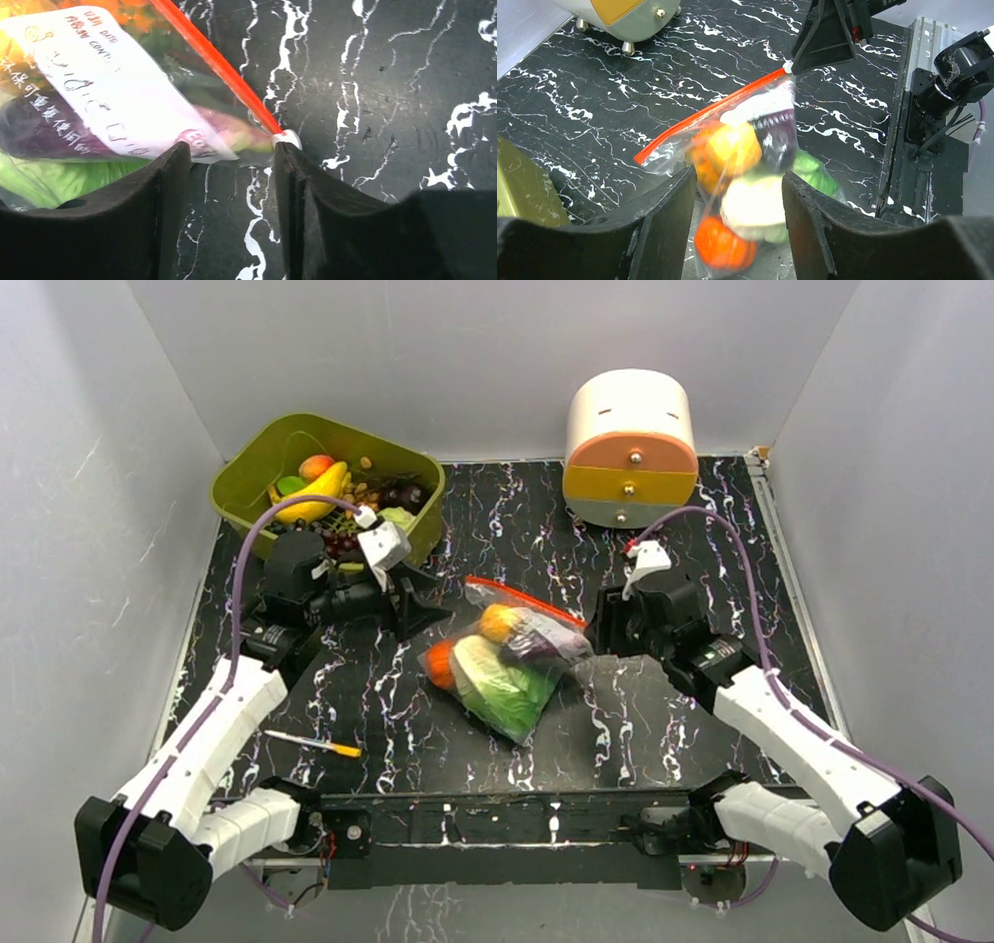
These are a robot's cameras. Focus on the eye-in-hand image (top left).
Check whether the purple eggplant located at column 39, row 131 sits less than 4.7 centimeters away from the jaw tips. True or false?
false
